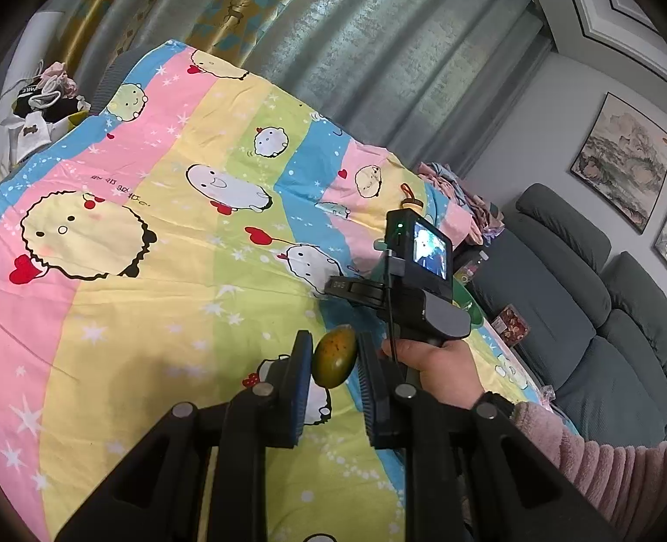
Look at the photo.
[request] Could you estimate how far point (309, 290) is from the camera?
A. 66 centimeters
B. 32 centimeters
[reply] B.
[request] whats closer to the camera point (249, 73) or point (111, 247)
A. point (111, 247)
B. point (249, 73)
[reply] A.
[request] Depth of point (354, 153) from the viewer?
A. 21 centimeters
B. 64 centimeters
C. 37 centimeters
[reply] B.
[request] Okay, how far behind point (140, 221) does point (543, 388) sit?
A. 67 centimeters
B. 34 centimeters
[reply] B.
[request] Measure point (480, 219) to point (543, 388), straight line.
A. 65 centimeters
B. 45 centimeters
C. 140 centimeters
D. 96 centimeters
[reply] A.
